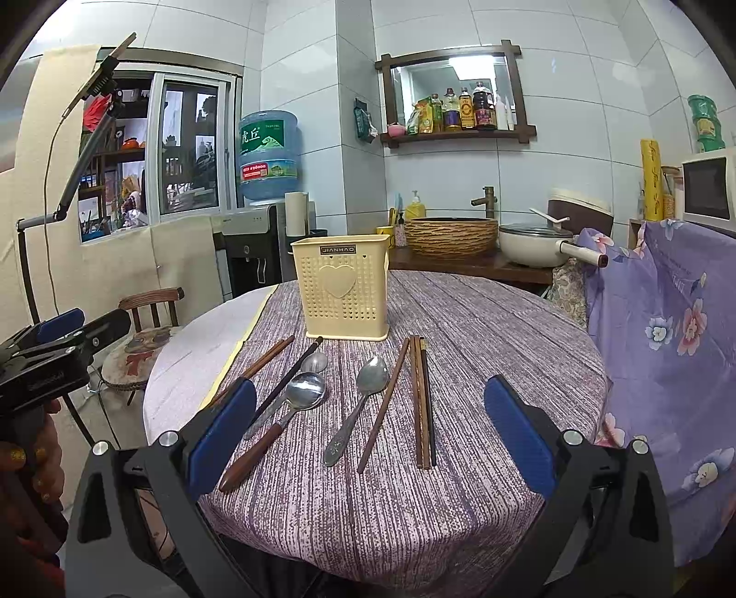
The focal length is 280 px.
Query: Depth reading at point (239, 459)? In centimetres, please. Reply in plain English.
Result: Estimated at 20.3 centimetres.
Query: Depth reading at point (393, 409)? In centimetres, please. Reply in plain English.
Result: Estimated at 27.6 centimetres.
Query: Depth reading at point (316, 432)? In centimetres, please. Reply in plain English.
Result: Estimated at 24.7 centimetres.
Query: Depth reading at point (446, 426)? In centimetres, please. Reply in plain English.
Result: Estimated at 24.3 centimetres.
